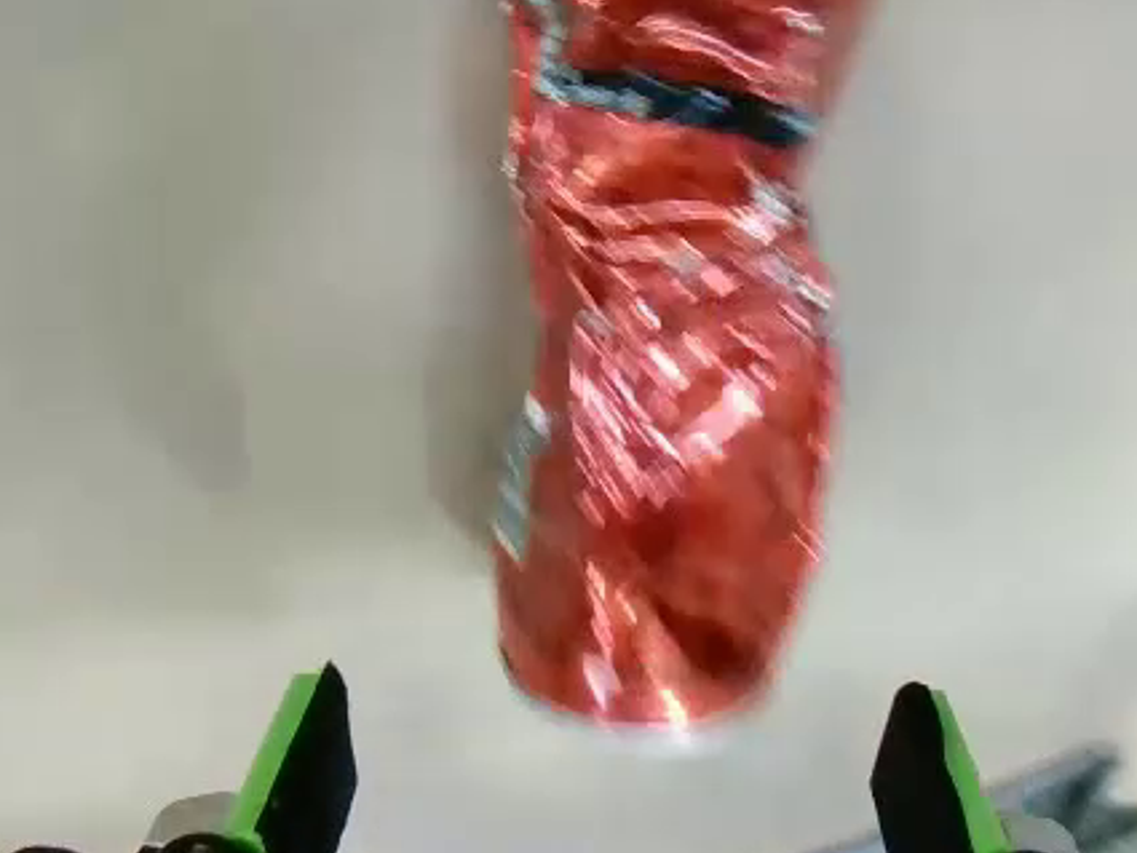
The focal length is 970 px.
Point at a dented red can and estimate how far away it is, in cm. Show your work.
Location: (672, 324)
Edge pixels: (534, 293), (834, 301)
Size in the image = sqrt((834 - 534)^2 + (301 - 293)^2) = 300 px
Actual size ≈ 4.1 cm
Depth = focal length * actual size / size in the image = 970 * 4.1 / 300 = 13.3 cm
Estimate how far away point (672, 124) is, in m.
0.112
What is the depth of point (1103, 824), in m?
0.301
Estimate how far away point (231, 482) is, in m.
0.160
